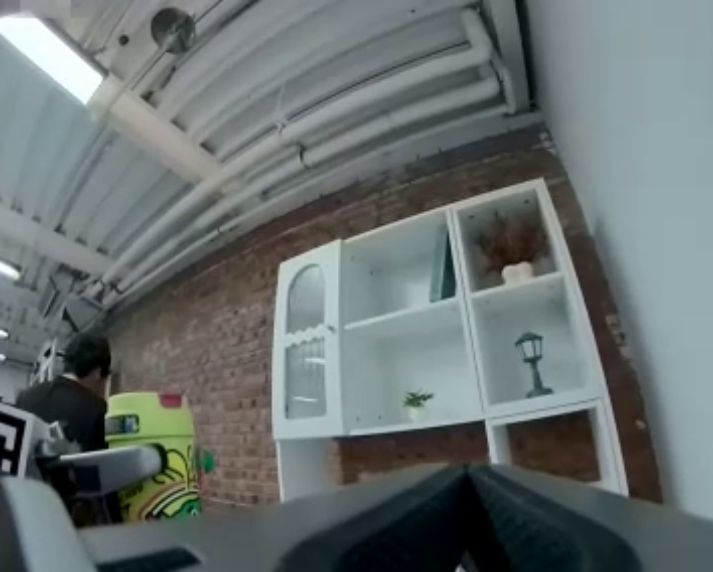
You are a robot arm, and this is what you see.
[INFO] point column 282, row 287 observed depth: 122 cm
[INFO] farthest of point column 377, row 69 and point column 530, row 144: point column 377, row 69
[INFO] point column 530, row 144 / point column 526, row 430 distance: 129 cm
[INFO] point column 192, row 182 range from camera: 202 cm
